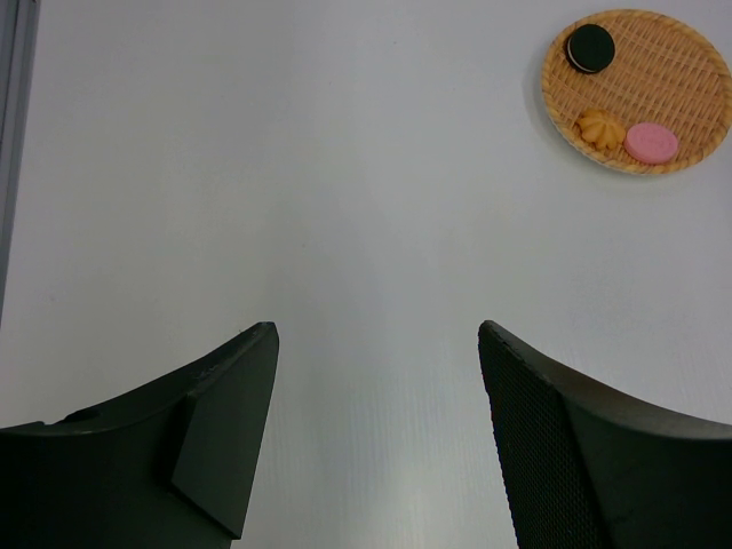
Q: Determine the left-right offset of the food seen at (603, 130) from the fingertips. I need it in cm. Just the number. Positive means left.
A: -20
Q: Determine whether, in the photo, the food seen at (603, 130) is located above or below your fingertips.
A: above
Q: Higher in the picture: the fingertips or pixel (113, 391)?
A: the fingertips
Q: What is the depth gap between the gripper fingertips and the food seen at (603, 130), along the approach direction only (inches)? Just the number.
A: 11
